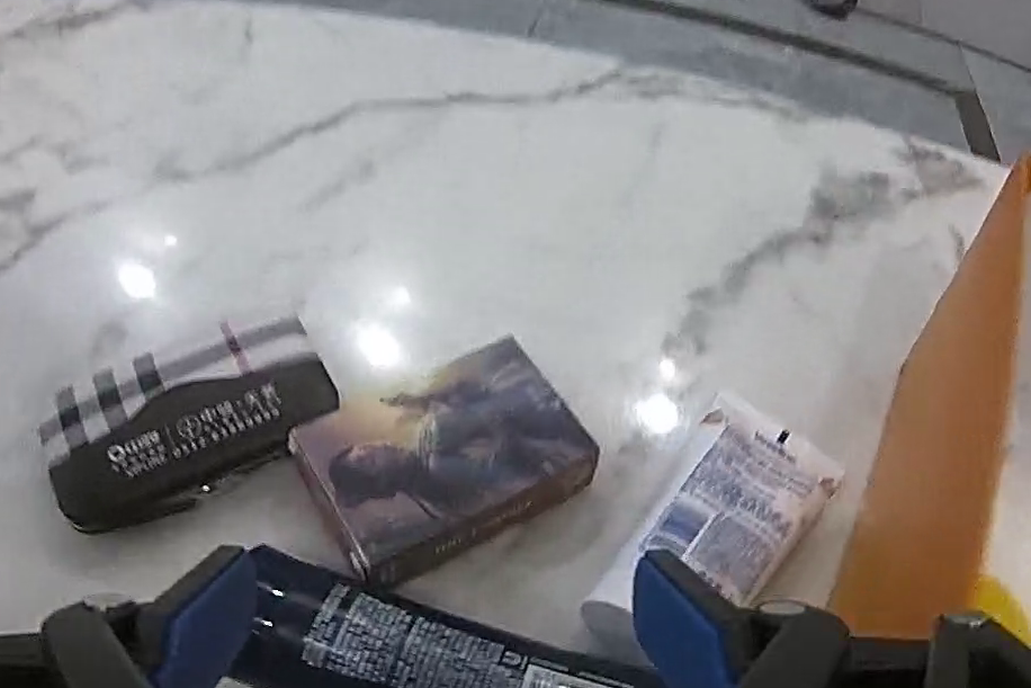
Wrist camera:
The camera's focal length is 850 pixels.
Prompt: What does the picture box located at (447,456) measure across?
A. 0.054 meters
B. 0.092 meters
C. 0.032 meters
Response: A.

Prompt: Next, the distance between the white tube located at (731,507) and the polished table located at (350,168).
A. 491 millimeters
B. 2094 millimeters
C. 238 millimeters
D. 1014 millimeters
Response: C.

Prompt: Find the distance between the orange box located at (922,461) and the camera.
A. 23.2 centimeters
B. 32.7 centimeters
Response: A.

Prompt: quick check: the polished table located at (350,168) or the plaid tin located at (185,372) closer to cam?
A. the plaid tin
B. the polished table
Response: A.

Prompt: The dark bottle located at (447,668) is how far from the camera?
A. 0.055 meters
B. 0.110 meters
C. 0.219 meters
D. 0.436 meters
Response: C.

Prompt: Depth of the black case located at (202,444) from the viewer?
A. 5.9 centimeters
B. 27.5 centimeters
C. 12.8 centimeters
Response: B.

